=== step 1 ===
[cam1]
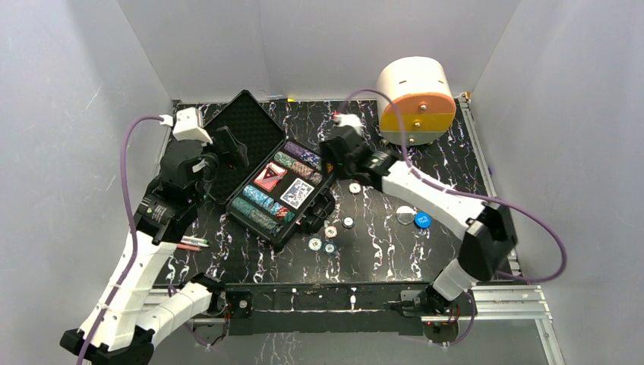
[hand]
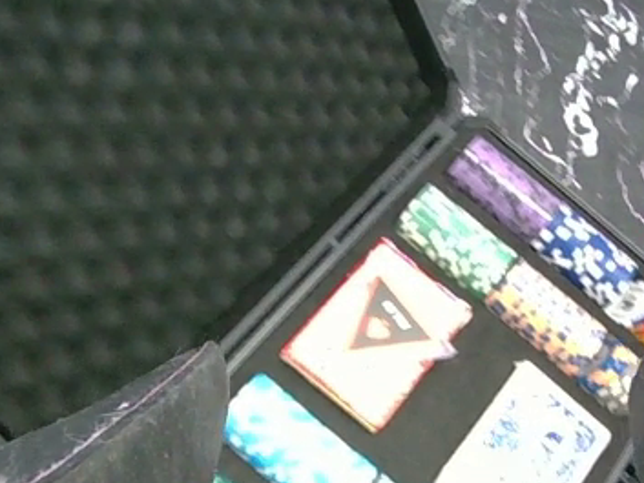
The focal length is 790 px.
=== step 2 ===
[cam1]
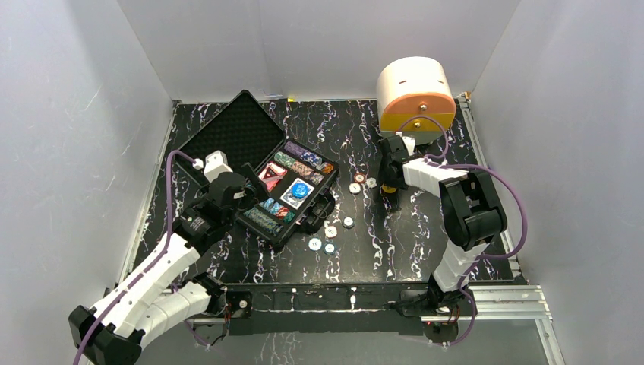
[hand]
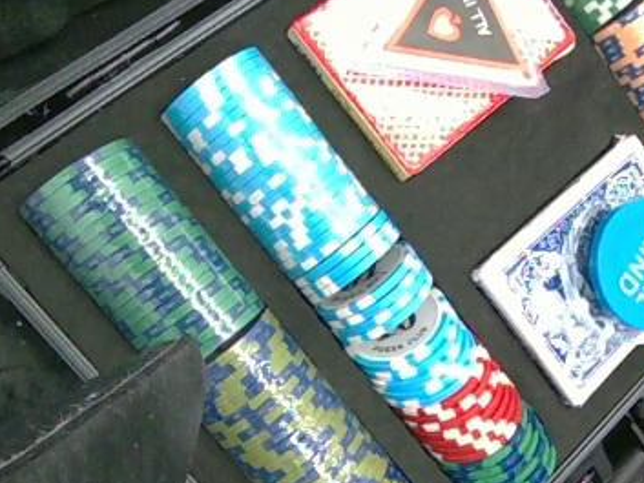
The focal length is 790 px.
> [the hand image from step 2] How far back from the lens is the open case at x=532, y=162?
About 29.2 centimeters.
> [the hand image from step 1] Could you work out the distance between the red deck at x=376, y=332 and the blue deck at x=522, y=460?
About 10.6 centimeters.
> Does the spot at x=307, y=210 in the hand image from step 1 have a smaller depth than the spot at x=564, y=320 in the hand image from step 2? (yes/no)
No.
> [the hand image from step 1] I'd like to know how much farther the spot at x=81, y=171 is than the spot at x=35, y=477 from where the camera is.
About 29.9 centimeters.
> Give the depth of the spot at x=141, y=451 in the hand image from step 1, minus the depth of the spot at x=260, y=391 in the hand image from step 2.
-13.3 centimeters.
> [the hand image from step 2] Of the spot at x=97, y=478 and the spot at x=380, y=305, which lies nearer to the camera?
The spot at x=97, y=478.
